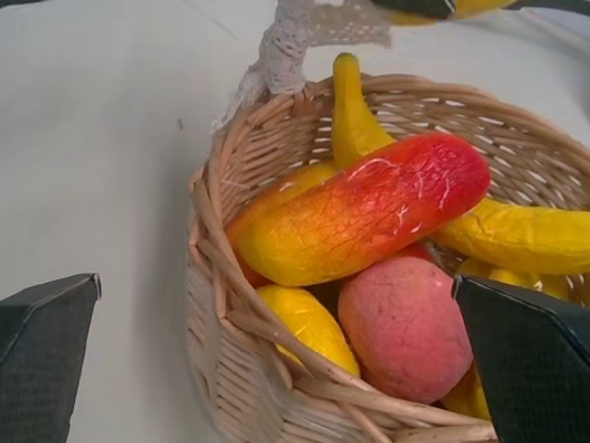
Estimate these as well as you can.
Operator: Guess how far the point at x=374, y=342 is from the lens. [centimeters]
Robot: 21.0cm
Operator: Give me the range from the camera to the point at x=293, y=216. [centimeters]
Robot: 20.9cm
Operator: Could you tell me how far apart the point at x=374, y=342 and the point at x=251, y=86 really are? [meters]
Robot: 0.121m
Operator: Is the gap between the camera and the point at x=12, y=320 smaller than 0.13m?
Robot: Yes
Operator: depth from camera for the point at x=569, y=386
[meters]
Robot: 0.070m
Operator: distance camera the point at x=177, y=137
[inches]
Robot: 14.6in
